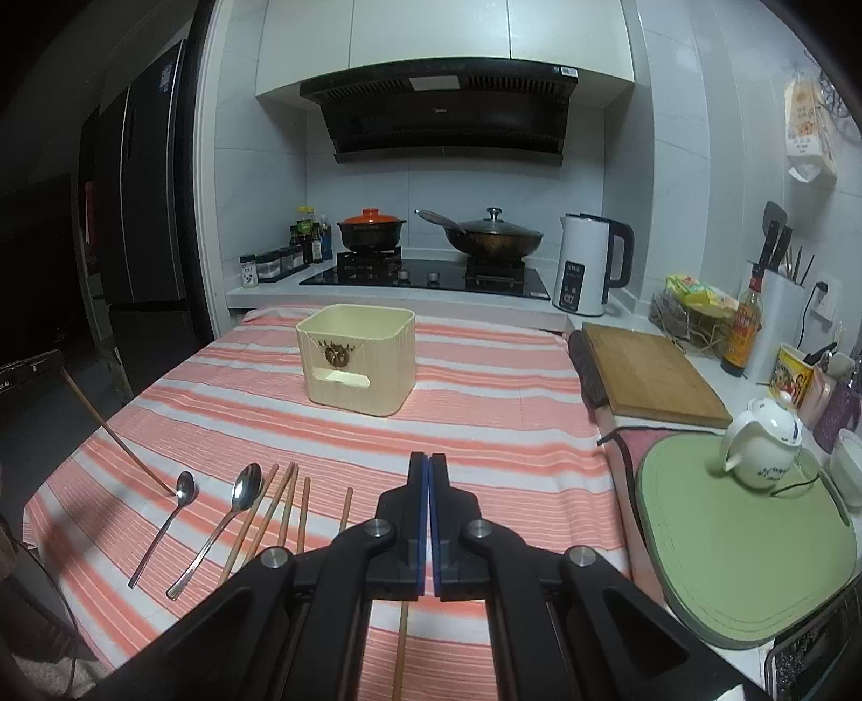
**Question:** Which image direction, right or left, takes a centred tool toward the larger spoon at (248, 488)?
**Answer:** left

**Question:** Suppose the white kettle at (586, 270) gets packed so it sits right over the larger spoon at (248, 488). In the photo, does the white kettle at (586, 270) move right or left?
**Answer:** left

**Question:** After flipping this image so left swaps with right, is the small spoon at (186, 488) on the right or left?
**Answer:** right

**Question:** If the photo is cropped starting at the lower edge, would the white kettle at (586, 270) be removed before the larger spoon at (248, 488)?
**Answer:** no

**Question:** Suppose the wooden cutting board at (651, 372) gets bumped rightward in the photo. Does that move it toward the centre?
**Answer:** no

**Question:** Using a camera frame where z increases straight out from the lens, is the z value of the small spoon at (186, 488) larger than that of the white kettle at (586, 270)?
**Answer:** no

